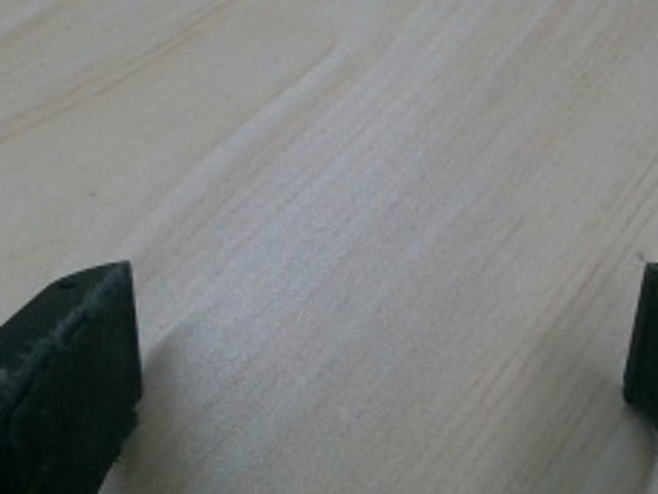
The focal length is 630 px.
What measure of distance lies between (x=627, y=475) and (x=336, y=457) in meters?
0.045

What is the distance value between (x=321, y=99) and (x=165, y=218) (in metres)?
0.041

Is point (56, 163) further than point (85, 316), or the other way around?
point (56, 163)

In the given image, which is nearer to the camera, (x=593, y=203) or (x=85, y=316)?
(x=85, y=316)

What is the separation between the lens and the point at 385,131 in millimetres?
128

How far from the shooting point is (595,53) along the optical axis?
13.9 centimetres

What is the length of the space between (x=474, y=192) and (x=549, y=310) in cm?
2.7

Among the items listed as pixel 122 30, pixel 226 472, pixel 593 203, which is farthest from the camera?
pixel 122 30

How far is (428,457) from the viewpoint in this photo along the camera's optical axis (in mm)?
96

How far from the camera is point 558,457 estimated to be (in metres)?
0.096

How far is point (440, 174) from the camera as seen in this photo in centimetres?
12.2

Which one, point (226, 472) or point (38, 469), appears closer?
point (38, 469)

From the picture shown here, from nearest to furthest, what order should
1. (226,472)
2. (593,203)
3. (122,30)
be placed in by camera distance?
(226,472)
(593,203)
(122,30)

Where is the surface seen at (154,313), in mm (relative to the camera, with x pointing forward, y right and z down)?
(108, -30, 12)

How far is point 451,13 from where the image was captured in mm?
145

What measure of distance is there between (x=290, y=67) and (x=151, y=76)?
1.17 inches

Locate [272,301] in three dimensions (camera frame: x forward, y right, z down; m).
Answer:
(0.109, -0.010, 0.010)

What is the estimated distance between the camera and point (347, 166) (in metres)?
0.123

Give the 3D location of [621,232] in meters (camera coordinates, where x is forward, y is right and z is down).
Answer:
(0.116, 0.054, -0.003)

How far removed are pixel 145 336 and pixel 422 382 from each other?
0.047 m

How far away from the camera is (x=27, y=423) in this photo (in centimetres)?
6.1

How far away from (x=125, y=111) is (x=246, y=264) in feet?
0.148

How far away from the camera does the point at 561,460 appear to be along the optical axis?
9.6cm
